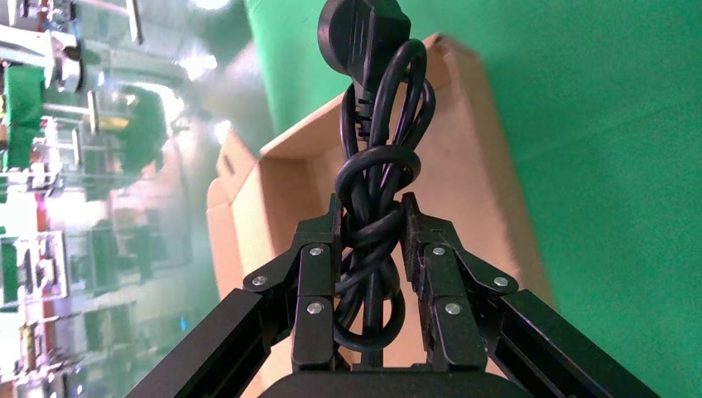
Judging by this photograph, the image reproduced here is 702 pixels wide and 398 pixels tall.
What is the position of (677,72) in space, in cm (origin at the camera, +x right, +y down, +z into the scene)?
(14.2, -5.7, 15.6)

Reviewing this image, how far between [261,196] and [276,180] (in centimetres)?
1.9

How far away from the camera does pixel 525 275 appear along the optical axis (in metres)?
0.186

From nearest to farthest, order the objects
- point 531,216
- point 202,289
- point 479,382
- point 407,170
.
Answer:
point 479,382 < point 407,170 < point 531,216 < point 202,289

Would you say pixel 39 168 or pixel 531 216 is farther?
pixel 39 168

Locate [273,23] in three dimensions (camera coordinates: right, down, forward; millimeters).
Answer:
(-82, -188, 375)

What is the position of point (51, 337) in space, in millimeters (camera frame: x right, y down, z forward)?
(-3801, 1706, 4522)

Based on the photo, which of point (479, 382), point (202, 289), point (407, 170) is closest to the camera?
point (479, 382)

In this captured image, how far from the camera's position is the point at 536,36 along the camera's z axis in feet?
0.631

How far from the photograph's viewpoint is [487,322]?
0.109m

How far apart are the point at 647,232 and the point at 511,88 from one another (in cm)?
9.9

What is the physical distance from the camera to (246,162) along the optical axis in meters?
0.333

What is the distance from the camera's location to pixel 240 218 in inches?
16.00

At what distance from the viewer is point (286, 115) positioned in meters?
0.370

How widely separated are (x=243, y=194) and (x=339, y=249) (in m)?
0.264

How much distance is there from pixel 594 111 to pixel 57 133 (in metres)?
5.204

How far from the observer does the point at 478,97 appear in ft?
0.663

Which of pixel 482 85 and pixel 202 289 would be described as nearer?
pixel 482 85

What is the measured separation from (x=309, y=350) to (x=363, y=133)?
10.0cm

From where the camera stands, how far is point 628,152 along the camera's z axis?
0.169 metres

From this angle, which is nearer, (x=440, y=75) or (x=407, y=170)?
(x=407, y=170)

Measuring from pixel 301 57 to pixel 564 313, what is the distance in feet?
0.988

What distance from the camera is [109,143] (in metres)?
3.147
